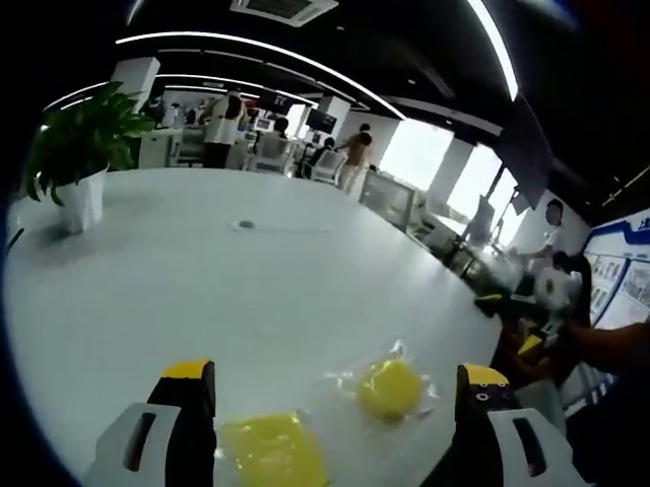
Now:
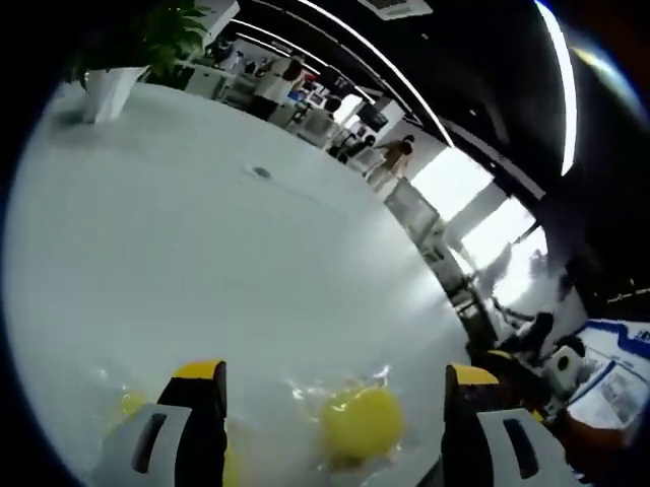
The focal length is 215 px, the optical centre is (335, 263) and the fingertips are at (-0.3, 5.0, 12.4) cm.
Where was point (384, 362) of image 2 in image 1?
[399, 339]
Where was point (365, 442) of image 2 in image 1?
[396, 404]
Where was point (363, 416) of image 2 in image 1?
[388, 382]
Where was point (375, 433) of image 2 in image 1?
[402, 393]
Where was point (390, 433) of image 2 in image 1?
[415, 391]
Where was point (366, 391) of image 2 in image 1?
[388, 363]
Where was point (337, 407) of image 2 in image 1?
[367, 380]
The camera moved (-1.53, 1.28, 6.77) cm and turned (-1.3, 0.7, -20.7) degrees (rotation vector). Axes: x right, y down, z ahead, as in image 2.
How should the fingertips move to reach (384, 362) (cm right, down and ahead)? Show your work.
Same point in image 1: (399, 339)
Lens distortion: too large to triangulate
Depth ≈ 27.9 cm
Right of the camera ≈ 6.9 cm
Down from the camera ≈ 14.2 cm
Offset = (right, down, depth) - fingertips = (6.9, 14.2, 27.9) - (-0.3, 5.0, 12.4) = (7.2, 9.2, 15.5) cm
Is that point where the fingertips would close? no
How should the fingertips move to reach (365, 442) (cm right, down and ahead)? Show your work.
Same point in image 1: (396, 404)
Lens distortion: too large to triangulate
Depth ≈ 13.7 cm
Right of the camera ≈ 2.5 cm
Down from the camera ≈ 15.6 cm
Offset = (right, down, depth) - fingertips = (2.5, 15.6, 13.7) - (-0.3, 5.0, 12.4) = (2.8, 10.6, 1.3) cm
Is that point where the fingertips would close? no
